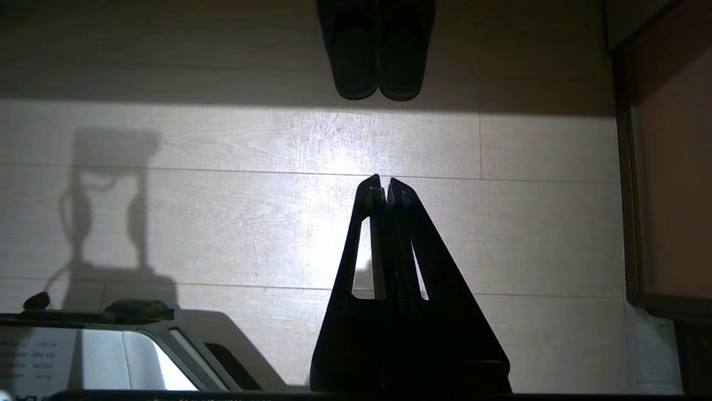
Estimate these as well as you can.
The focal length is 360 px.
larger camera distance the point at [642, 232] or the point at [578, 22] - the point at [578, 22]
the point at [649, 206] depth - 58.3 centimetres
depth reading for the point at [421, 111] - 64.9 centimetres
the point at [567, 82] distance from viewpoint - 65.8 centimetres
